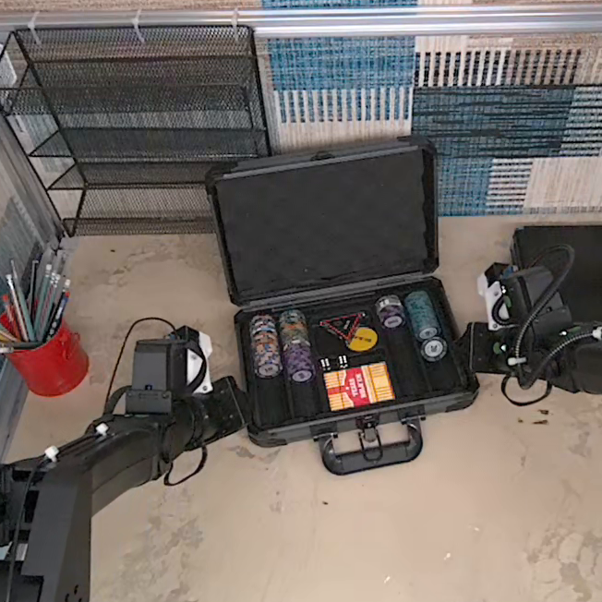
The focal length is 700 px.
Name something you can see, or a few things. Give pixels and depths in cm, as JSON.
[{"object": "red pencil cup", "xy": [63, 358], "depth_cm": 96.6}, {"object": "bundle of coloured pencils", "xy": [31, 309], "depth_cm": 98.1}, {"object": "black wire mesh shelf", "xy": [83, 93], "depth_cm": 106.2}]
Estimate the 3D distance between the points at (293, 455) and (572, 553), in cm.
37.9
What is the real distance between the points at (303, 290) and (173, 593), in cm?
44.8
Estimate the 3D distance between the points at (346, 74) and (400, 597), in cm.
72.8
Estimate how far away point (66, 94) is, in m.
1.067
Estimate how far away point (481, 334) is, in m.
0.917
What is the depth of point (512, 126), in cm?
113.4
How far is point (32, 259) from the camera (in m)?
1.242
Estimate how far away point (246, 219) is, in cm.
98.6
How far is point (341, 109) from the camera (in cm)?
110.2
